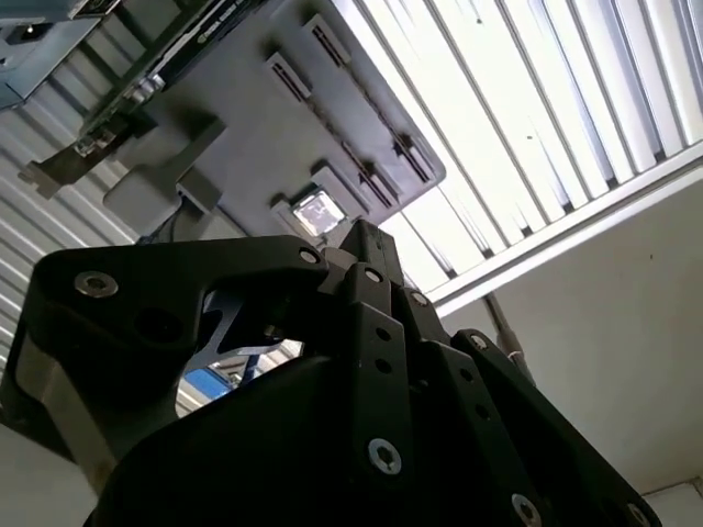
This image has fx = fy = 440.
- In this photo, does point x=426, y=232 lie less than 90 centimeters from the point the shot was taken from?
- yes
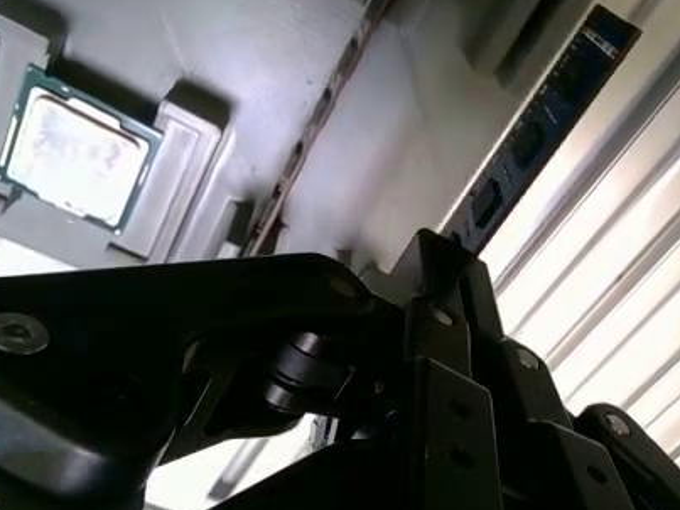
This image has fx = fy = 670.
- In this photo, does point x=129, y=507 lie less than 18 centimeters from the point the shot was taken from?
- yes
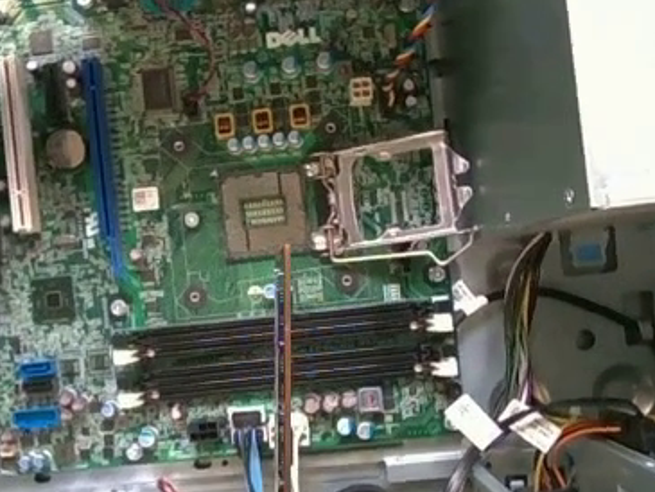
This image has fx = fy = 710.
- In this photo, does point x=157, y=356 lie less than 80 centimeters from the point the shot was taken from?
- yes
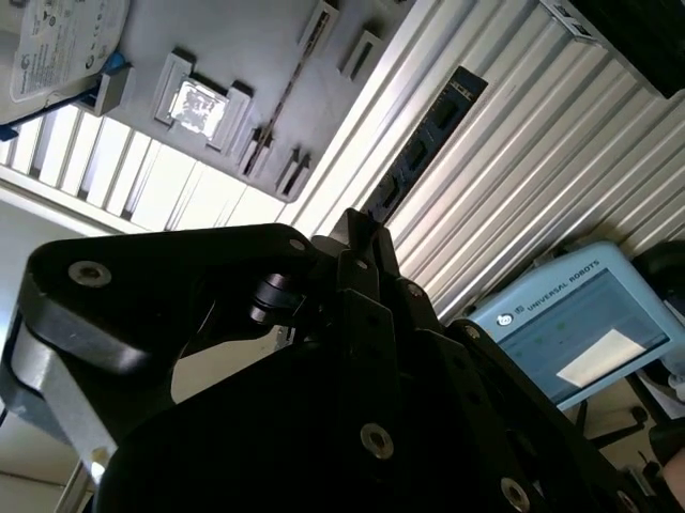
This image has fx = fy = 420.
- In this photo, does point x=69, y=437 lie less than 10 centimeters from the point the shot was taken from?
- yes
